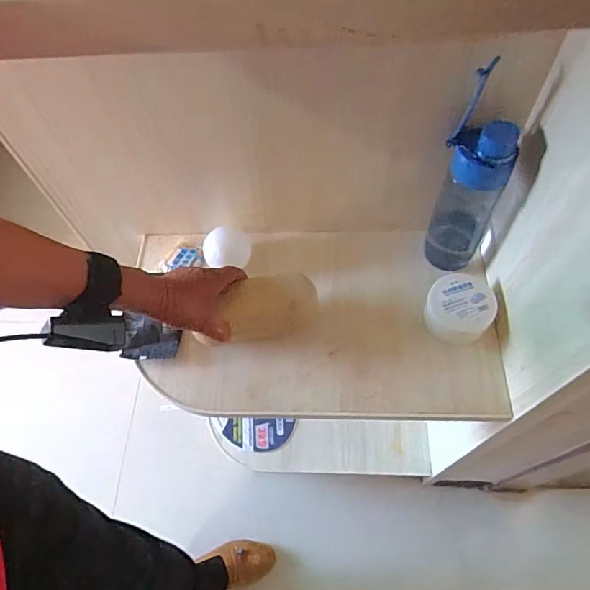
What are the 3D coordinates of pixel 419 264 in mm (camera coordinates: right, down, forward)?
(178, -44, 656)

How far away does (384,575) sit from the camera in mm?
1001

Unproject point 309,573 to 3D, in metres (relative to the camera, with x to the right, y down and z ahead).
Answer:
(0.031, 0.612, 1.013)

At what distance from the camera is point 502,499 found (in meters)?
1.031

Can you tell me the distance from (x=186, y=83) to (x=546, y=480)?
3.473ft

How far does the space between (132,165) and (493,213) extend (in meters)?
0.458

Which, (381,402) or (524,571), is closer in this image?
(381,402)

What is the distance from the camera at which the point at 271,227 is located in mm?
706

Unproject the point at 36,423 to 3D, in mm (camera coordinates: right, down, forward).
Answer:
(-581, 289, 1034)

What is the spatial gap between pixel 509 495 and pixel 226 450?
64.1 centimetres

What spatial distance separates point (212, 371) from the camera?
60.2 cm

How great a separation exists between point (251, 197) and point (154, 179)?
0.134 m

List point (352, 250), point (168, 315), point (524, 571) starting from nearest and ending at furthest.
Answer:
point (168, 315), point (352, 250), point (524, 571)

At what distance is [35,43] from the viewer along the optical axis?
0.501 feet

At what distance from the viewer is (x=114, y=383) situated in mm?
1076

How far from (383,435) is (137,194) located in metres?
0.714

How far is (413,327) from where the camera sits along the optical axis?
0.612 meters

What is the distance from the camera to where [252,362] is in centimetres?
60.4

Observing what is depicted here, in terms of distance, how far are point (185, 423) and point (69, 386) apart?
0.902 feet

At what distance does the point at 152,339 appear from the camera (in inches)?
24.21

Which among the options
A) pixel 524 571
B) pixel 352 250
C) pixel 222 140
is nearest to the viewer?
pixel 222 140

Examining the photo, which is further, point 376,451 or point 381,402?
point 376,451

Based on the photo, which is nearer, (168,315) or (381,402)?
(168,315)
